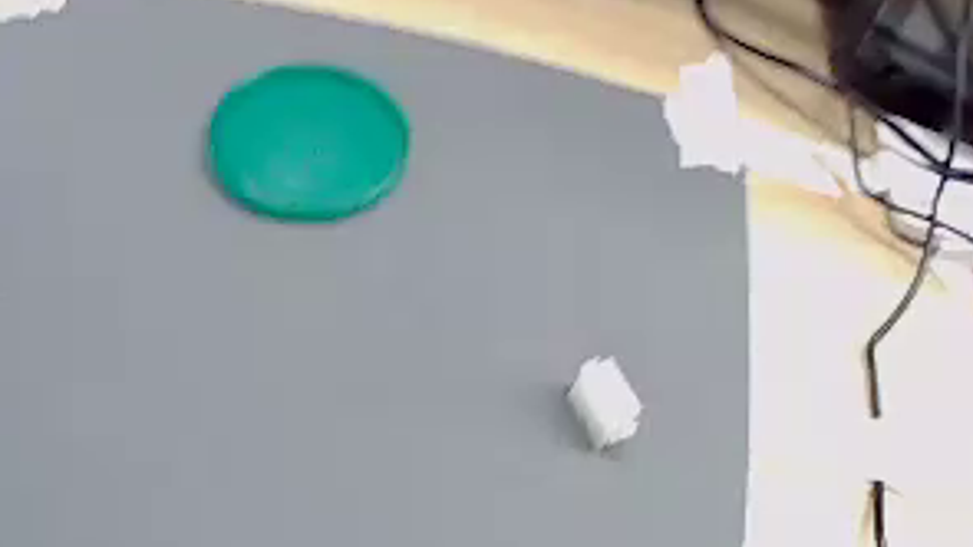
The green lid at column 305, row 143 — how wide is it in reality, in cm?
8.3 cm.
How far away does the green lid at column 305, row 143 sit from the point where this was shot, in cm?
38.1 cm.
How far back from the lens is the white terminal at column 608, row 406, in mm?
324 mm.
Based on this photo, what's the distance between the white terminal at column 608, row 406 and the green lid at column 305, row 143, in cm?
16.4 cm.
